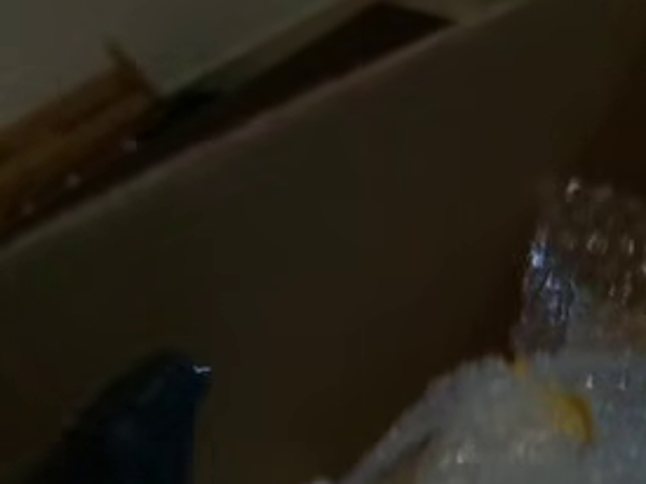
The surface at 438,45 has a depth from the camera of 307 mm.
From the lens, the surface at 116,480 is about 83 mm away.
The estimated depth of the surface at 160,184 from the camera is 274 mm.
